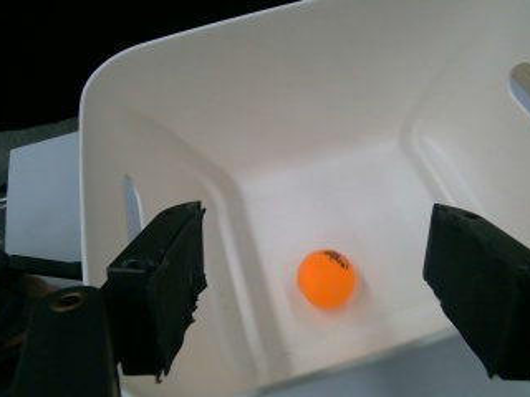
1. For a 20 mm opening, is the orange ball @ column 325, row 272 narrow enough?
No
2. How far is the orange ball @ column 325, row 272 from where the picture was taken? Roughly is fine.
Approximately 26 cm
